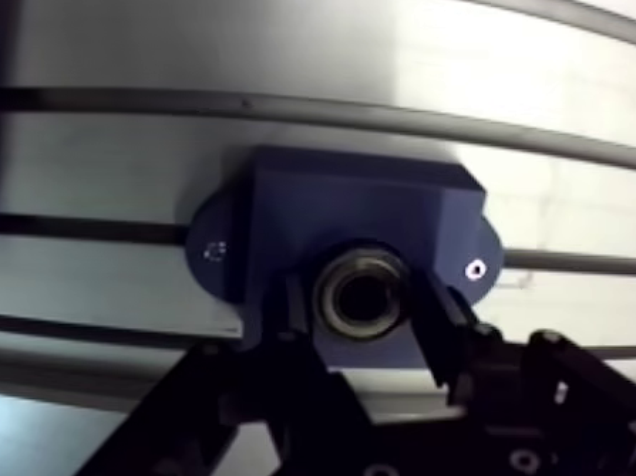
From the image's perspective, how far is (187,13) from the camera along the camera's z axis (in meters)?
0.160

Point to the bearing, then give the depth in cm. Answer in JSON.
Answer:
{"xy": [364, 289], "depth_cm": 17.8}

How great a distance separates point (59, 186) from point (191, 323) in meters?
0.076

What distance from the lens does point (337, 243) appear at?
0.574 feet

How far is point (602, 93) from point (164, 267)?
0.596 ft

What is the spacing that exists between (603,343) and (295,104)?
188 mm

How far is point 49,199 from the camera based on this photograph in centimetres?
18.4

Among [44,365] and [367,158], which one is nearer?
[367,158]

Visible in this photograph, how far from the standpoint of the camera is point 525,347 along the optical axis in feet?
0.449

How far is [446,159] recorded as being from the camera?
0.191m

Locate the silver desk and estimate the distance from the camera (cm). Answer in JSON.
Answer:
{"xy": [235, 56], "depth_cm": 16.8}

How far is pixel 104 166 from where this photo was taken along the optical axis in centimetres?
18.1

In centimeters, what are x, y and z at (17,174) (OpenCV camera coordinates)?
(-11.0, -2.4, 17.8)

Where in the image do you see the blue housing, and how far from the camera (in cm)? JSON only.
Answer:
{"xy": [357, 203], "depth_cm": 17.0}

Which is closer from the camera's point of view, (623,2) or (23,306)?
(623,2)

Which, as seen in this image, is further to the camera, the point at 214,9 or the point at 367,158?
the point at 367,158

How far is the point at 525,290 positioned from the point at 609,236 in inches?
1.77

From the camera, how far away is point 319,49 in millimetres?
170

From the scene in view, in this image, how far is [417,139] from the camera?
187 mm

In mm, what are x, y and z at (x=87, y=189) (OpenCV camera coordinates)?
(-83, -18, 184)
